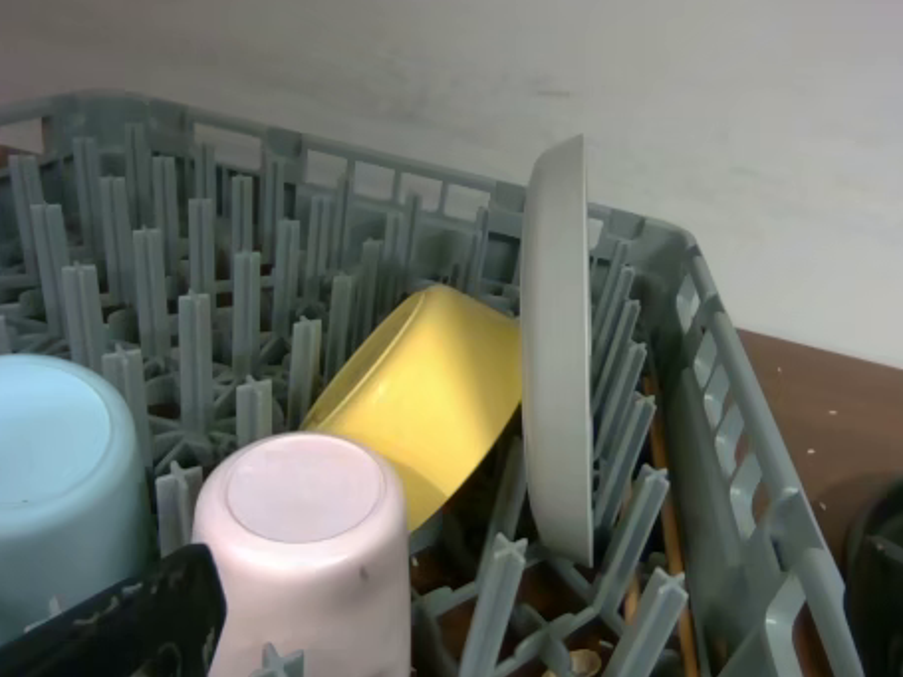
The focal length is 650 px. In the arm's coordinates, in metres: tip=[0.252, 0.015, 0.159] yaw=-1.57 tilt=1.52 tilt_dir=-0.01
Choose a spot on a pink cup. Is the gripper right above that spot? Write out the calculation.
Pink cup: pixel (302, 546)
Spot straight below the gripper: below the picture
Offset right in the picture ≈ -0.048 m
Offset up in the picture ≈ 0.057 m
Picture right, in the arm's axes = (cos(yaw), sin(yaw)) = (cos(-1.57), sin(-1.57)) = (0.001, -1.000)
Picture up, in the arm's axes = (-sin(yaw), cos(yaw)) = (1.000, 0.001)
Move = offset right × picture right + offset up × picture up = -0.048 × (0.001, -1.000) + 0.057 × (1.000, 0.001) = (0.057, 0.048) m
New position = tip + move = (0.252, 0.015) + (0.057, 0.048) = (0.309, 0.063) m
Distance to move = √(0.057² + 0.048²) = 0.075 m
Lined up (within 0.02 m)? 0.075 ≥ 0.02, so no
